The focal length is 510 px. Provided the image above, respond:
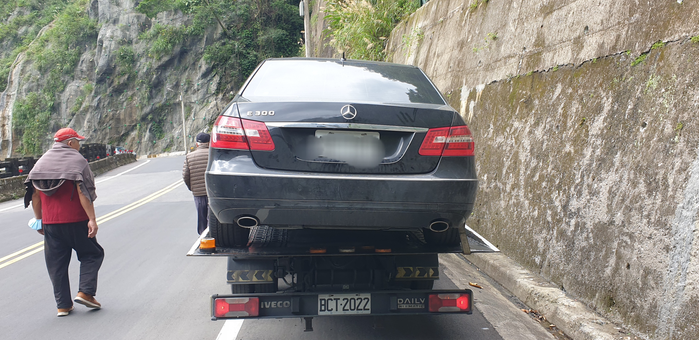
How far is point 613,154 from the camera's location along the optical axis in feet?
14.2

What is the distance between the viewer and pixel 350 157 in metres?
3.16

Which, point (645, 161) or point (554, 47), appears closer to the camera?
point (645, 161)

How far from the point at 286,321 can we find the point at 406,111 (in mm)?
2270

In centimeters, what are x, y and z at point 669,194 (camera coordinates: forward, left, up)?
(362, -233, -18)

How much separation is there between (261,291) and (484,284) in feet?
8.65

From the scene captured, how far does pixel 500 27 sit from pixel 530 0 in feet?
2.93

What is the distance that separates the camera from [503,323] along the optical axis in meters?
4.26

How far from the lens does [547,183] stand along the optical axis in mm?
5308

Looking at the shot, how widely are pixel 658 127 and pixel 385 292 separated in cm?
252

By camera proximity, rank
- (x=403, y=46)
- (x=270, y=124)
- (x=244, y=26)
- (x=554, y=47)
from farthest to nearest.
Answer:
1. (x=244, y=26)
2. (x=403, y=46)
3. (x=554, y=47)
4. (x=270, y=124)

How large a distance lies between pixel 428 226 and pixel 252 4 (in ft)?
171

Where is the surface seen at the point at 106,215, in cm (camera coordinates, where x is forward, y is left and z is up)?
(1148, 535, -101)

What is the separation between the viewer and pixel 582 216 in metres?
4.58

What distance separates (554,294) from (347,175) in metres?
2.57

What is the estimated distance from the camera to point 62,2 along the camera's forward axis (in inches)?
2572

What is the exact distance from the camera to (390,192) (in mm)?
3105

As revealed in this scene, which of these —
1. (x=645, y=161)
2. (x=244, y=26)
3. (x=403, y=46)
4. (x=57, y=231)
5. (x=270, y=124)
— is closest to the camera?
(x=270, y=124)

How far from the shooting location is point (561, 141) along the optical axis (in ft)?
17.1

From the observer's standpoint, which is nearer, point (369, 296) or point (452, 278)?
point (369, 296)

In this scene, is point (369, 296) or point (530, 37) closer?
point (369, 296)

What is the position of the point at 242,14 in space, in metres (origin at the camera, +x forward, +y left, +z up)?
(51.42, 10.70, 15.63)

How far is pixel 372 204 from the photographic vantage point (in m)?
3.11
